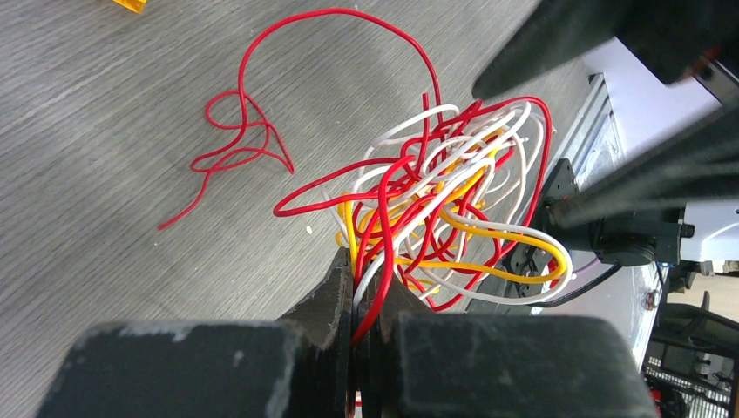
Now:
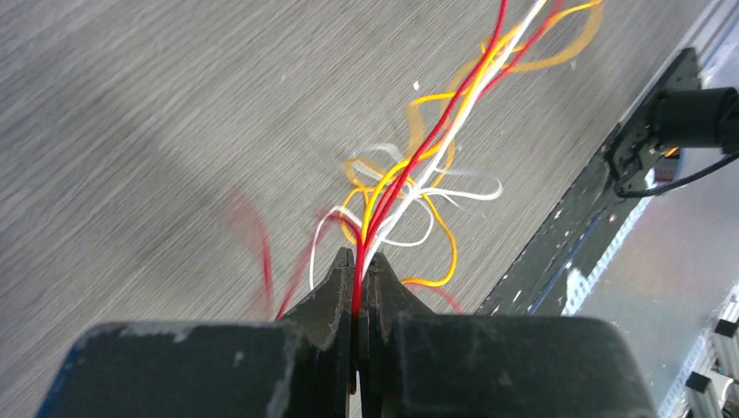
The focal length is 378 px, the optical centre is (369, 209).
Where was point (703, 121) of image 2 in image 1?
[580, 229]
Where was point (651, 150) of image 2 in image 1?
[542, 252]
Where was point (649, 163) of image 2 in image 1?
[542, 263]
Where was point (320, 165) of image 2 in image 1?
hidden
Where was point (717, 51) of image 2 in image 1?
[586, 158]
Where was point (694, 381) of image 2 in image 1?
out of view
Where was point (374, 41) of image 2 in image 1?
[261, 193]
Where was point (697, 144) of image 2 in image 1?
[580, 246]
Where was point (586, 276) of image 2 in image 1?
hidden
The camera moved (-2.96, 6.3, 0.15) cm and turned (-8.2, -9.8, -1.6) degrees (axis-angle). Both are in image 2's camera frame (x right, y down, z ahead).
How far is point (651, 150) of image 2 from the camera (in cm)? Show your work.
In image 1: (542, 252)
Lens distortion: small
Without the rotation = (542, 252) rotated by (8.2, 9.8, 1.6) degrees = (625, 205)
Shift in y = 205 - 150 = 55 px
Pixels from centre = 205 - 209 = -4 px
Depth = (focal length · move down - pixels from centre · move ahead) / shift = (378 · 6.3 - (-4) · 0.15) / 55 = (2381.4 - (-0.6)) / 55 = 2382 / 55 = 43.3 cm
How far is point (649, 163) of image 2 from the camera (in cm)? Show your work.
In image 1: (542, 263)
Lens distortion: small
Without the rotation = (542, 263) rotated by (8.2, 9.8, 1.6) degrees = (624, 217)
Shift in y = 217 - 163 = 54 px
Pixels from centre = 217 - 209 = 8 px
Depth = (focal length · move down - pixels from centre · move ahead) / shift = (378 · 6.3 - 8 · 0.15) / 54 = (2381.4 - 1.2) / 54 = 2380.2 / 54 = 44.1 cm
